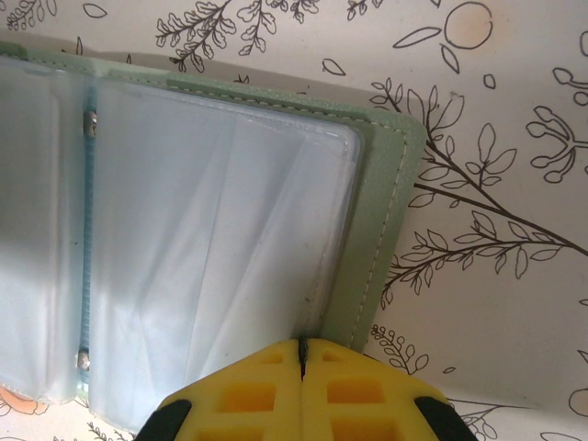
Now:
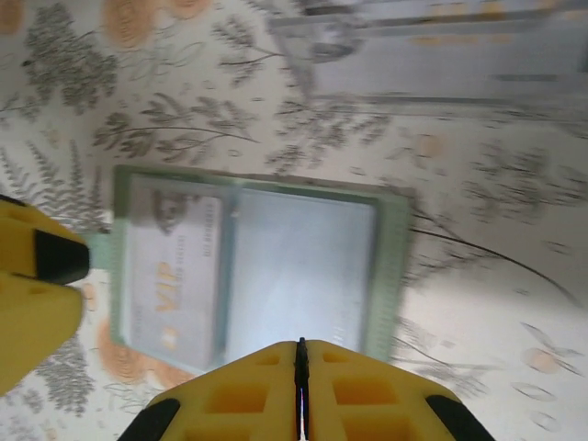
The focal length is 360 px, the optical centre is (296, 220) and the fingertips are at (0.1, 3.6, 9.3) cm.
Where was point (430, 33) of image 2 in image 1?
out of view
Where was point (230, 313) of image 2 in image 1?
[86, 303]
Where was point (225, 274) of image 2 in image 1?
[75, 234]
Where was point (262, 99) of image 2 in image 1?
out of view
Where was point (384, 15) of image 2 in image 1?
out of view
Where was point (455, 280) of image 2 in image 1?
[479, 278]
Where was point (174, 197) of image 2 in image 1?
out of view
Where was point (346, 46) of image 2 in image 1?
out of view
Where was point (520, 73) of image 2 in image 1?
out of view
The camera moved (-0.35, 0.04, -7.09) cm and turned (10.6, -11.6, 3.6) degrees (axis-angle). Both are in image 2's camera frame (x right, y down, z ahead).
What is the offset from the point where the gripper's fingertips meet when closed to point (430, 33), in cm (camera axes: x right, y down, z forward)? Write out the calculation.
Match in image 1: out of view, so can't triangulate
Depth ≈ 11.2 cm
Right of the camera = (x − centre x) × depth ÷ focal length = (430 − 296) × 11.2 ÷ 360 = 4.2 cm
Down from the camera = (y − centre y) × depth ÷ focal length = (33 − 220) × 11.2 ÷ 360 = -5.8 cm
From the fingertips = (right, down, depth) − fingertips = (4.2, -5.8, 11.2) − (0.1, 3.6, 9.3) = (4.1, -9.4, 1.9) cm
Between the fingers? no
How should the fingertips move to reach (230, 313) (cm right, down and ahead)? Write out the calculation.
Match in image 1: (86, 303)
Lens distortion: small
With the camera's turn undone = (86, 303) rotated by (-10.6, 11.6, -3.6) degrees = (172, 377)
Disparity in y = 377 − 313 = 64 px
Pixels from centre = 377 − 220 = 157 px
Depth = (focal length × move down − pixels from centre × move ahead) ÷ disparity = (360 × 0.04 − 157 × (-7.09)) ÷ 64 = (14.4 − (-1113.13)) ÷ 64 = 1127.53 ÷ 64 = 17.6 cm
Right of the camera = (x − centre x) × depth ÷ focal length = (230 − 296) × 17.6 ÷ 360 = -3.2 cm
Down from the camera = (y − centre y) × depth ÷ focal length = (313 − 220) × 17.6 ÷ 360 = 4.5 cm
From the fingertips = (right, down, depth) − fingertips = (-3.2, 4.5, 17.6) − (0.1, 3.6, 9.3) = (-3.3, 0.9, 8.3) cm
Between the fingers? no
